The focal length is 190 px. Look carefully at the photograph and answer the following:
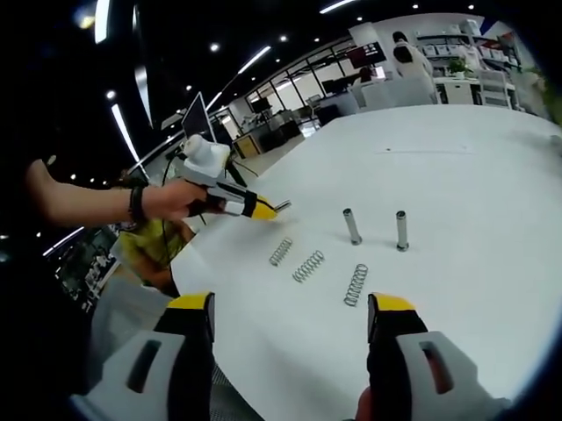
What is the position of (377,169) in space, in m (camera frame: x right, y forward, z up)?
(0.200, 0.381, 0.103)

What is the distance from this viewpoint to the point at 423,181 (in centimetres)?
27.7

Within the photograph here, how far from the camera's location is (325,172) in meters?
0.487

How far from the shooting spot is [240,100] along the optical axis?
5.252m

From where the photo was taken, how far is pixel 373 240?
0.243 meters

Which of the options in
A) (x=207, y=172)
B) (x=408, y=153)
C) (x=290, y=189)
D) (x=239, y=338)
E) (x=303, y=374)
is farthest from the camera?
(x=290, y=189)

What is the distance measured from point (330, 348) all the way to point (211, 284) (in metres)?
0.265

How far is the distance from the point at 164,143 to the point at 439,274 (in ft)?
21.678

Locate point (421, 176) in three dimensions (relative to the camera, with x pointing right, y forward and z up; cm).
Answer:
(25.7, 29.1, 7.5)

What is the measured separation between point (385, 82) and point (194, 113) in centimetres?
108.0

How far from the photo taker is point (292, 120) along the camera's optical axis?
483.2 centimetres

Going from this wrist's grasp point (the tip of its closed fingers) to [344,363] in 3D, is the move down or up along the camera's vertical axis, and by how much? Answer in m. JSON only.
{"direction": "down", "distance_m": 0.085}

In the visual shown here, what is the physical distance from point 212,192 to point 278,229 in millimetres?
153

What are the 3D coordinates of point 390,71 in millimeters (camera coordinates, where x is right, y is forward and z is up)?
(1644, 2001, 2335)

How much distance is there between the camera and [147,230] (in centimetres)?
73.4

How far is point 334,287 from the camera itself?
0.711 ft

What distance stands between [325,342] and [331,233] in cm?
17.3

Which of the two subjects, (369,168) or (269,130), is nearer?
(369,168)

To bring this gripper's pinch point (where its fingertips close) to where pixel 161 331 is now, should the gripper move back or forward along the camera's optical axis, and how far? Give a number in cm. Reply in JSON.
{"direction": "back", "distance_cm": 7.6}

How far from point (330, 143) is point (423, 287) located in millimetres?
637

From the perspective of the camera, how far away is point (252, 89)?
5114mm

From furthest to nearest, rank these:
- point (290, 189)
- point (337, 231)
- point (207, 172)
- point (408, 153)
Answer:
point (290, 189) > point (408, 153) > point (337, 231) > point (207, 172)

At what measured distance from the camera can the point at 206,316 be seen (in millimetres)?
70

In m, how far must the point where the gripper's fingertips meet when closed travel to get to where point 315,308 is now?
0.098

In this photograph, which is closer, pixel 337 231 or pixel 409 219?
pixel 409 219

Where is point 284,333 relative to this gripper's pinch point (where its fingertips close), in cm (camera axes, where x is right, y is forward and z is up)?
(-0.9, 6.6, -8.1)

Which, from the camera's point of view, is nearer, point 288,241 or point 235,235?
point 288,241
